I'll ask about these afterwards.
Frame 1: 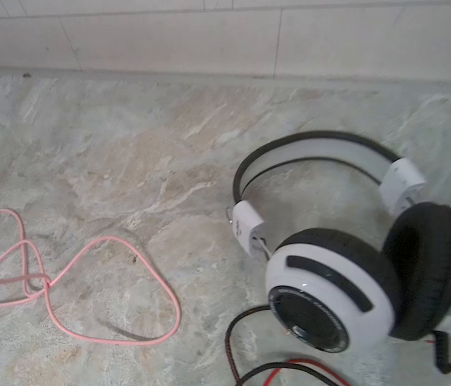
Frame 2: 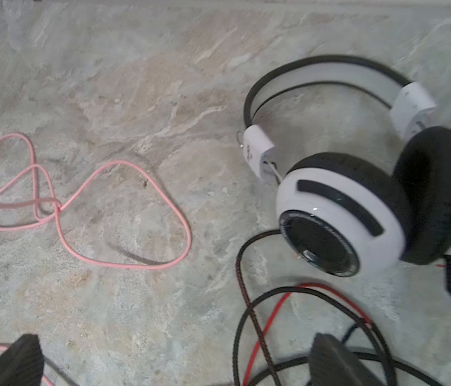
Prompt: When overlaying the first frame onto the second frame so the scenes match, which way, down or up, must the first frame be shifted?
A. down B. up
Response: B

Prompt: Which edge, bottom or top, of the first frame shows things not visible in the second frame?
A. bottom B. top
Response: B

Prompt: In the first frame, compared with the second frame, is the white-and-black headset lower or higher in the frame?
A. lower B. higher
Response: A

